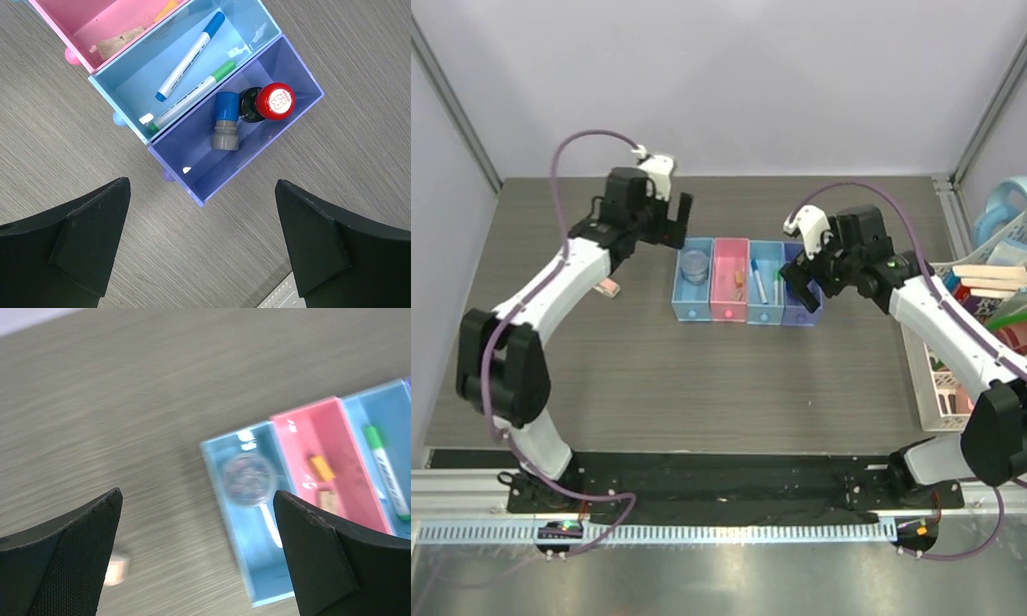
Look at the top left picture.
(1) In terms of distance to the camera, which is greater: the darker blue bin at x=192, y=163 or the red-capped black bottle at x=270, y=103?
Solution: The darker blue bin
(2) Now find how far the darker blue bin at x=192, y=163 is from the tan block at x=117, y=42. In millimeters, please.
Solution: 156 millimeters
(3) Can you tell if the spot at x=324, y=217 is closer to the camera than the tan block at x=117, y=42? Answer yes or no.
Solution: Yes
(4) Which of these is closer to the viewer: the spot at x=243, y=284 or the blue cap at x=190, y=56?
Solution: The blue cap at x=190, y=56
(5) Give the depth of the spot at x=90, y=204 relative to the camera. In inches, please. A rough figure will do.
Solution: 4 inches
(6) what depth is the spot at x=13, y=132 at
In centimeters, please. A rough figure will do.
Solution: 27 centimeters
